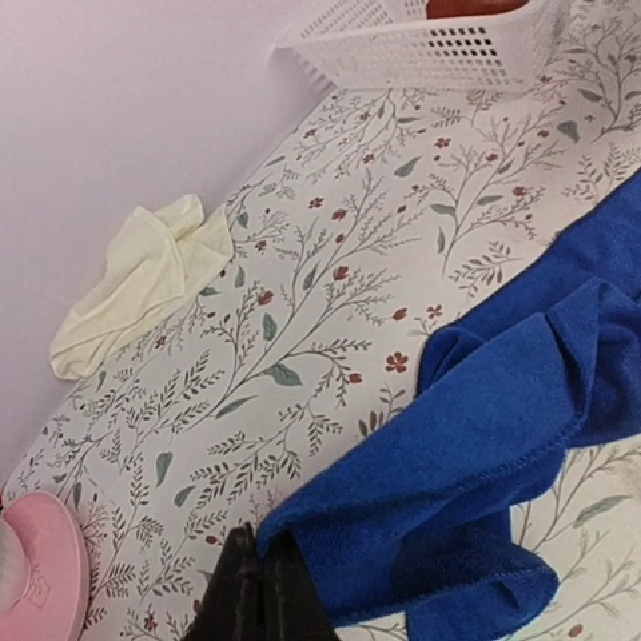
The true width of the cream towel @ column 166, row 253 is 9cm.
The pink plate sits 33cm from the camera.
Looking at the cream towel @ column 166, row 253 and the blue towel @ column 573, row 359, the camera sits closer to the blue towel.
